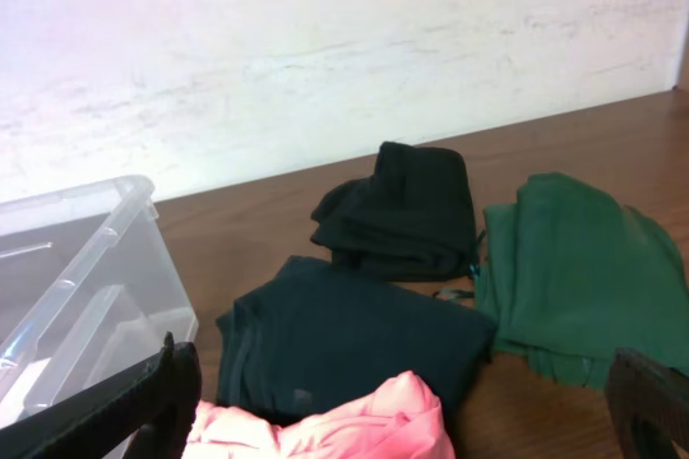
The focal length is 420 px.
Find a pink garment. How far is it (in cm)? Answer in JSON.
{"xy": [387, 425], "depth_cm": 20.7}
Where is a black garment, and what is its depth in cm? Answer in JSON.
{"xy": [396, 216], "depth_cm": 35.6}
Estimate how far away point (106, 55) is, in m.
0.507
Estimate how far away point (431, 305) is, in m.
0.294
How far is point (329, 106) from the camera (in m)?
0.583
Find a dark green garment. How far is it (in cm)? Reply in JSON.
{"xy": [582, 292], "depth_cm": 26.2}
